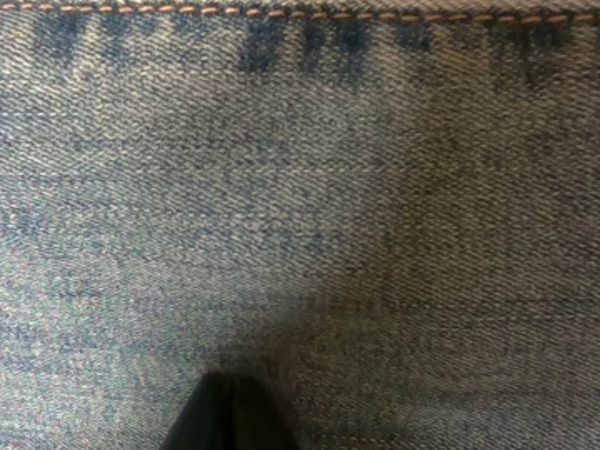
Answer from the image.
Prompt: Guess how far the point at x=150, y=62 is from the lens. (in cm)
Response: 8.0 cm

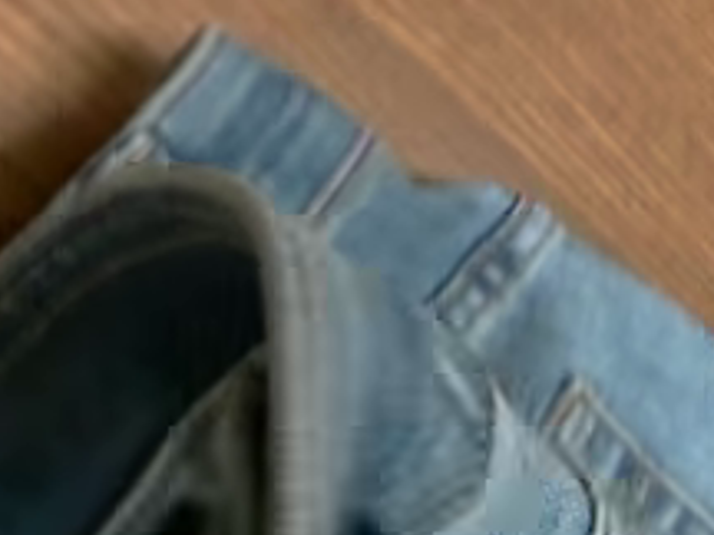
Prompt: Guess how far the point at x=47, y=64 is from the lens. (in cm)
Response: 20.6 cm

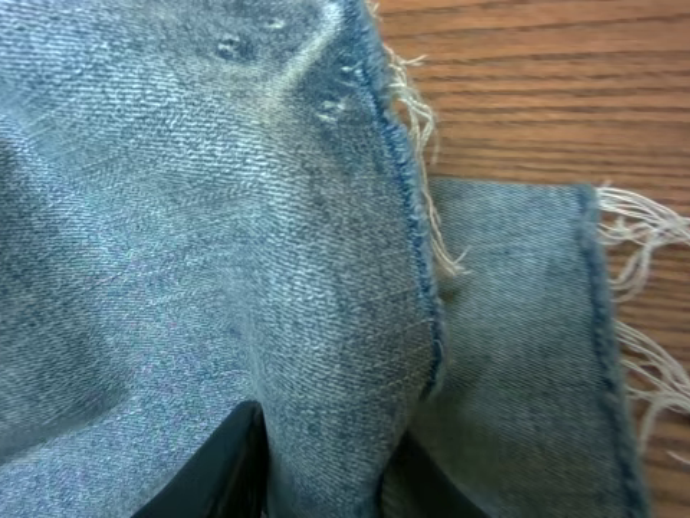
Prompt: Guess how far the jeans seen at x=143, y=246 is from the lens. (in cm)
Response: 10.5 cm

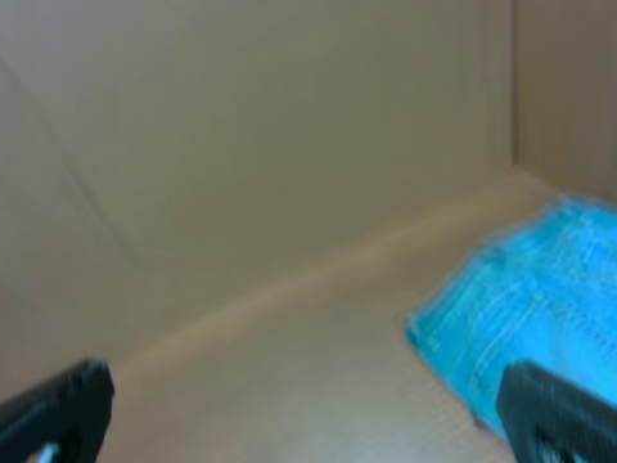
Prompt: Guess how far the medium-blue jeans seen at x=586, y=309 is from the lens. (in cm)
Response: 46.8 cm

